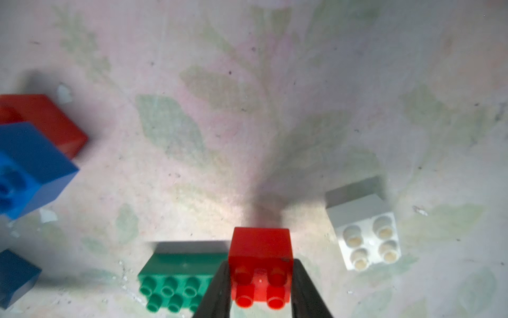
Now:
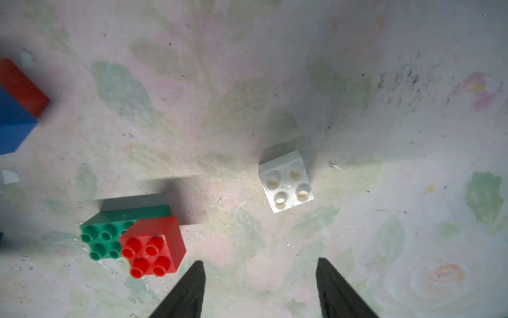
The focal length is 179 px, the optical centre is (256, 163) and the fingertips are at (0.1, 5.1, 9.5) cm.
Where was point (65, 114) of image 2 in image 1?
[105, 152]
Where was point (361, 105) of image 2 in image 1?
[467, 142]
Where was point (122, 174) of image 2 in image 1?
[166, 216]
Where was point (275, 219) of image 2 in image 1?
[337, 266]
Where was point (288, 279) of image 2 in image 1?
out of view
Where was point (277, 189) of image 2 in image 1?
[358, 246]
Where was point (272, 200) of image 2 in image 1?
[347, 256]
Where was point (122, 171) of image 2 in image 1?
[167, 212]
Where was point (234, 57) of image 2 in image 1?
[309, 87]
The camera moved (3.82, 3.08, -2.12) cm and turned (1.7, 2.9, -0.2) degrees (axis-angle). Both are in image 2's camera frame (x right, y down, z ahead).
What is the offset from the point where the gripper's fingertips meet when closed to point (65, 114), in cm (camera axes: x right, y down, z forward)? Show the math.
Match in image 1: (105, 152)
Lens distortion: small
With the camera's turn undone = (105, 152) rotated by (-1.7, -2.9, 0.2) degrees = (89, 156)
Disparity in y = 156 - 114 = 42 px
Pixels from centre = 156 - 163 = -7 px
Depth = (focal length * move down - pixels from centre * move ahead) / disparity = (179 * 3.08 - (-7) * (-2.12)) / 42 = (551.32 - 14.84) / 42 = 536.48 / 42 = 12.8 cm
Right of the camera ≈ -13.7 cm
Down from the camera ≈ -3.3 cm
Offset = (right, down, depth) - fingertips = (-13.7, -3.3, 12.8) - (0.1, 5.1, 9.5) = (-13.8, -8.4, 3.3) cm
Between the fingers? no
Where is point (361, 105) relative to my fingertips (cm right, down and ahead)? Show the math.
Match in image 1: (467, 142)
Lens distortion: small
With the camera's turn undone = (467, 142) rotated by (-1.7, -2.9, 0.2) degrees = (446, 149)
Disparity in x = 446 - 361 = 85 px
Pixels from centre = 446 - 256 = 190 px
Depth = (focal length * move right - pixels from centre * move ahead) / disparity = (179 * 3.82 - 190 * (-2.12)) / 85 = (683.78 - (-402.8)) / 85 = 1086.58 / 85 = 12.8 cm
Right of the camera ≈ 7.5 cm
Down from the camera ≈ -3.9 cm
Offset = (right, down, depth) - fingertips = (7.5, -3.9, 12.8) - (0.1, 5.1, 9.5) = (7.4, -9.0, 3.3) cm
Between the fingers? no
